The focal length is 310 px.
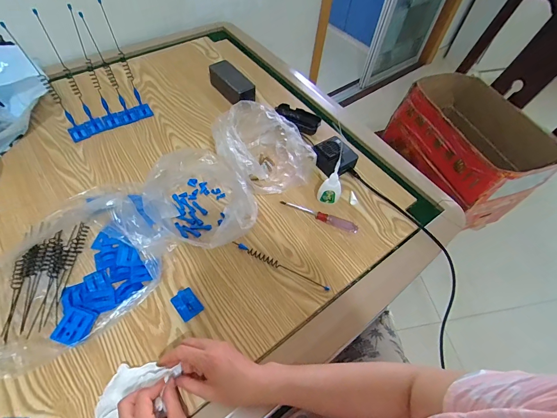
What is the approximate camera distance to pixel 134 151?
65.8 cm

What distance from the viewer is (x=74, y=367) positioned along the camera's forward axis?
426 mm

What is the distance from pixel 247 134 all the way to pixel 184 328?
37.2cm

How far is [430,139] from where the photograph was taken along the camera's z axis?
3.003 feet

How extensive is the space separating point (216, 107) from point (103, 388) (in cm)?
57.9

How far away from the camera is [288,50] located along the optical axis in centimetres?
149.5

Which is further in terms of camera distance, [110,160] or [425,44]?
[425,44]

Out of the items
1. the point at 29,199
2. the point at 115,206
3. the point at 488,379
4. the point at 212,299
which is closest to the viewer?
the point at 488,379

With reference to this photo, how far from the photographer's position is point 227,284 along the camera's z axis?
1.676 ft

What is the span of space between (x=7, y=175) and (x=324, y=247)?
615mm

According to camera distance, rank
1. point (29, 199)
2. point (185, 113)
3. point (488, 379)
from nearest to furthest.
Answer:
1. point (488, 379)
2. point (29, 199)
3. point (185, 113)

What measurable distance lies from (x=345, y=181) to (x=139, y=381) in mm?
491

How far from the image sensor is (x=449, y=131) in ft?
2.743

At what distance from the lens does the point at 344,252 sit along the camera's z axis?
563 mm

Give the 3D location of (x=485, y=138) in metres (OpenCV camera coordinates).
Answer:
(0.683, -0.232, 1.036)

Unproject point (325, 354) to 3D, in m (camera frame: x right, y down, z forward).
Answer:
(0.074, 0.231, 0.500)

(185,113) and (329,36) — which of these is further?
(329,36)

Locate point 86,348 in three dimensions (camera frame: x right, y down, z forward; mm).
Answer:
(-269, 195, 439)

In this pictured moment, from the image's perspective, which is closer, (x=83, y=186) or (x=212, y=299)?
(x=212, y=299)

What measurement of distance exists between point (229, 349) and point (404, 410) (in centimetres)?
23.1

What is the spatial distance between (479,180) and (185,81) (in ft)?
2.644

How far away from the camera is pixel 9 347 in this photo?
415 millimetres

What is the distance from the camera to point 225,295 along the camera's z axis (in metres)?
0.501
